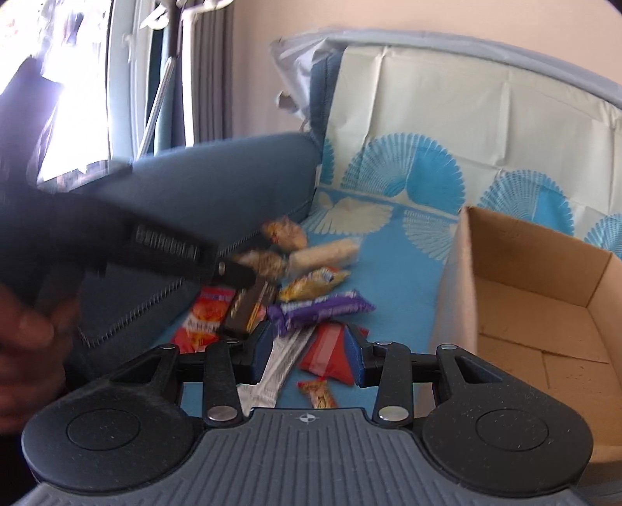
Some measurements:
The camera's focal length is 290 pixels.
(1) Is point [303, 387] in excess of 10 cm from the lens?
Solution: Yes.
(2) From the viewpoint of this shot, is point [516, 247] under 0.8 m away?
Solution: Yes.
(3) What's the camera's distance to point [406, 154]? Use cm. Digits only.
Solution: 58.3
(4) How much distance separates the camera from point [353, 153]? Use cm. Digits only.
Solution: 62.1
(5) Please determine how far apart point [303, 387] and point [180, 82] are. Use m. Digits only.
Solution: 0.829
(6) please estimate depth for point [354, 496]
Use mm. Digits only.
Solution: 35
